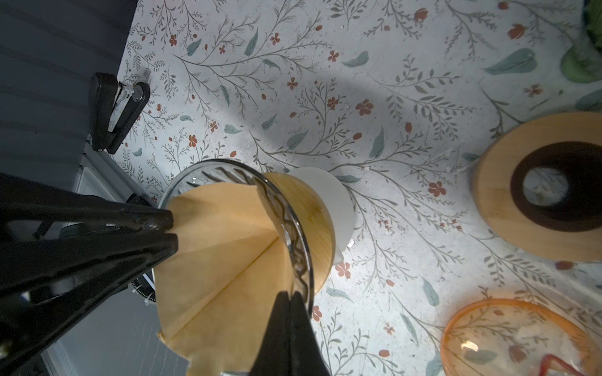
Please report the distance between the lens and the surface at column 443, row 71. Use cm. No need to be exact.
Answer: 20 centimeters
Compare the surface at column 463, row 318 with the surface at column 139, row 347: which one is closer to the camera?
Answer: The surface at column 463, row 318
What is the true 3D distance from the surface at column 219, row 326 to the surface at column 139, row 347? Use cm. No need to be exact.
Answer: 41 centimeters
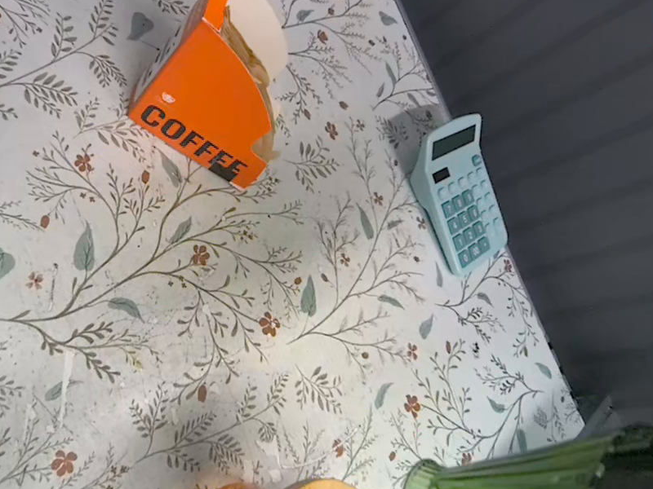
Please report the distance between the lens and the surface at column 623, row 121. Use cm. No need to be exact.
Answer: 68 centimeters
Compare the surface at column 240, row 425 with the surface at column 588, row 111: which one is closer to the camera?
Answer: The surface at column 240, row 425
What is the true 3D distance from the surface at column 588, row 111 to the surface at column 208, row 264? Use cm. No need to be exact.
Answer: 49 centimeters
